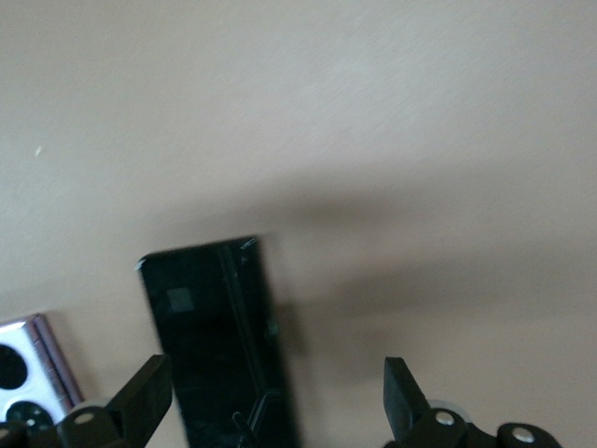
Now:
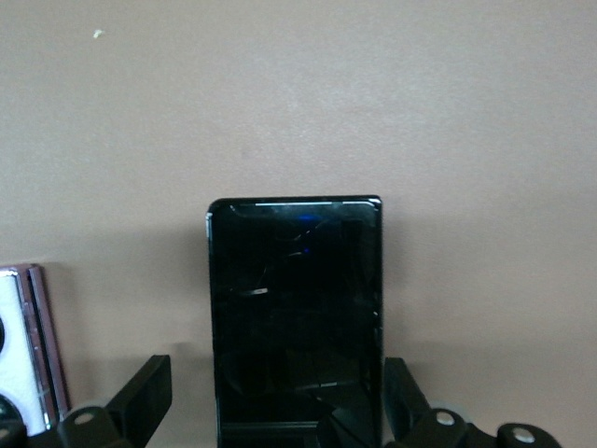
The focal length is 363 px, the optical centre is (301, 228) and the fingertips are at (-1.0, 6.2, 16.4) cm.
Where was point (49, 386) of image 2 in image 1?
[65, 393]
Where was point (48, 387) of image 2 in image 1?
[65, 394]
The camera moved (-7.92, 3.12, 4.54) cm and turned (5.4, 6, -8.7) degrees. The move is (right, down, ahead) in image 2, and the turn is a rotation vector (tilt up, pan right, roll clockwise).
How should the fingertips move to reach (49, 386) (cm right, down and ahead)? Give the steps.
Same point in image 1: (65, 393)
Lens distortion: small
Corrected for the turn = (65, 393) rotated by (-5.4, -6, 8.7) degrees = (-35, 406)
Shift in x = -35 - 49 = -84 px
Pixels from centre = -35 - 301 = -336 px
Depth = (focal length * move right - pixels from centre * move ahead) / shift = (363 * (-7.92) - (-336) * 4.54) / (-84) = (-2874.96 - (-1525.44)) / (-84) = -1349.52 / (-84) = 16.1 cm
Right of the camera ~ -11.3 cm
Down from the camera ~ 7.1 cm
Offset = (right, down, depth) - fingertips = (-11.3, 7.1, 16.1) - (-1.0, 6.2, 16.4) = (-10.3, 0.9, -0.3) cm
Between the fingers? no
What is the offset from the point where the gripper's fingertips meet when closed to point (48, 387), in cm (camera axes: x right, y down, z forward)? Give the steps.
Same point in image 1: (65, 394)
Lens distortion: small
Corrected for the turn = (65, 394) rotated by (-5.4, -6, 8.7) degrees = (-36, 407)
Shift in x = -36 - 48 = -84 px
Pixels from centre = -36 - 301 = -337 px
Depth = (focal length * move right - pixels from centre * move ahead) / shift = (363 * (-7.92) - (-337) * 4.54) / (-84) = (-2874.96 - (-1529.98)) / (-84) = -1344.98 / (-84) = 16.0 cm
Right of the camera ~ -11.3 cm
Down from the camera ~ 7.1 cm
Offset = (right, down, depth) - fingertips = (-11.3, 7.1, 16.0) - (-1.0, 6.2, 16.4) = (-10.3, 0.9, -0.4) cm
Between the fingers? no
